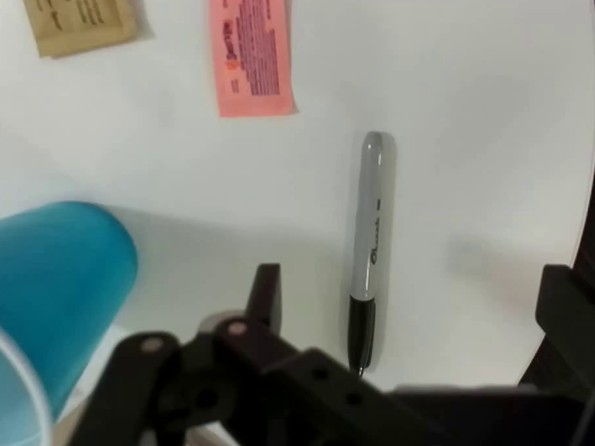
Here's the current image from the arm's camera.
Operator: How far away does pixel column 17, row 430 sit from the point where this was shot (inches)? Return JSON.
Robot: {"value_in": 7.6}
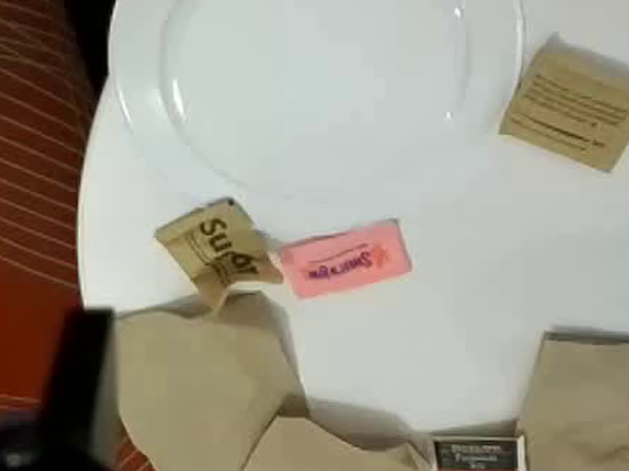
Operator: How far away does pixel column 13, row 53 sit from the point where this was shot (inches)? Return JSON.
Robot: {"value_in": 31.6}
